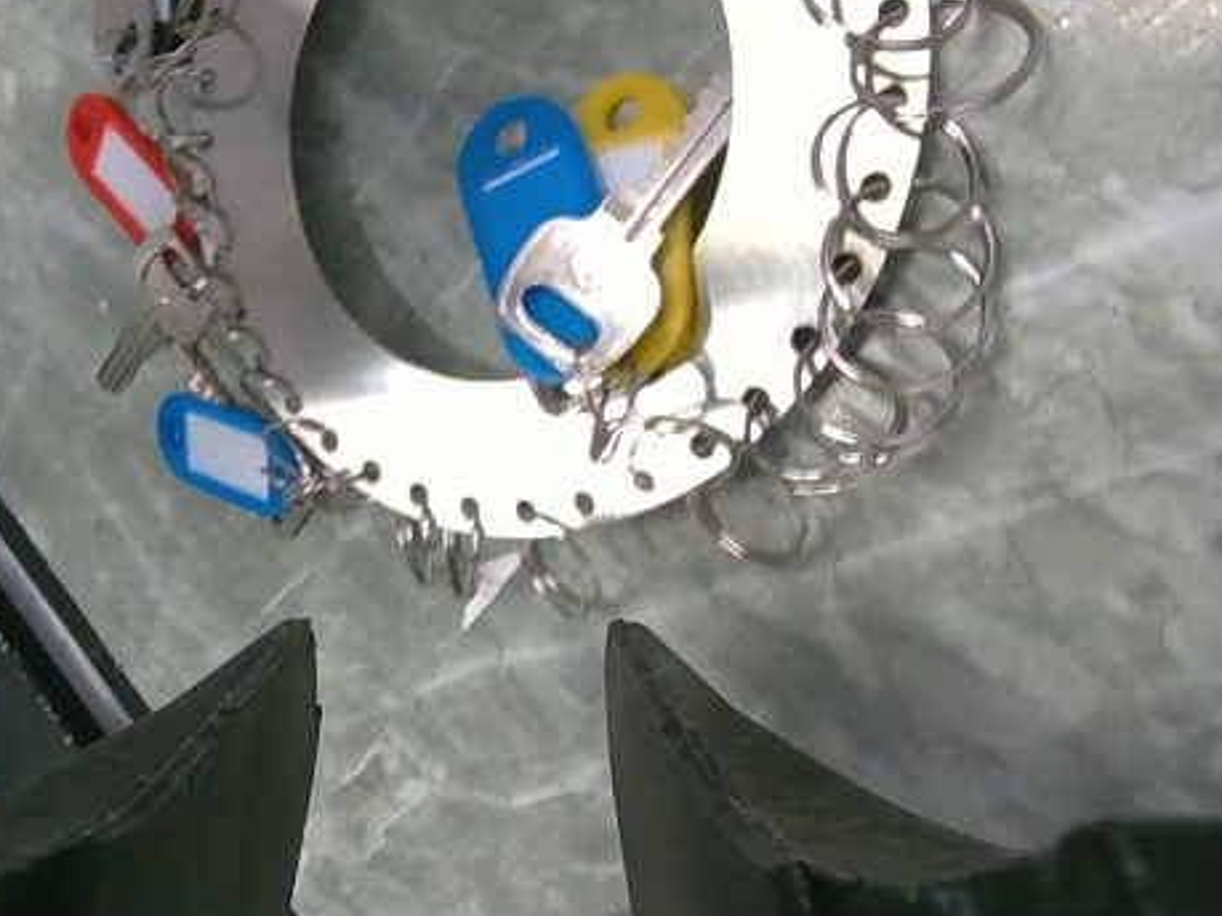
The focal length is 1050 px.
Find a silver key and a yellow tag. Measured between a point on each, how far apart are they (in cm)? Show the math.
Silver key: pixel (595, 259), depth ≈ 16.1 cm
Yellow tag: pixel (629, 118), depth ≈ 16.7 cm
Difference in the image plane ≈ 2.5 cm
Depth difference = 16.7 − 16.1 = 0.6 cm
Straight-line distance = √(difference in the image plane² + depth difference²) = √(2.5² + 0.6²) = 2.6 cm
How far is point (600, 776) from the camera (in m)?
0.200
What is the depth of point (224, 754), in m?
0.098
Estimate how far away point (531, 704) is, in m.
0.206
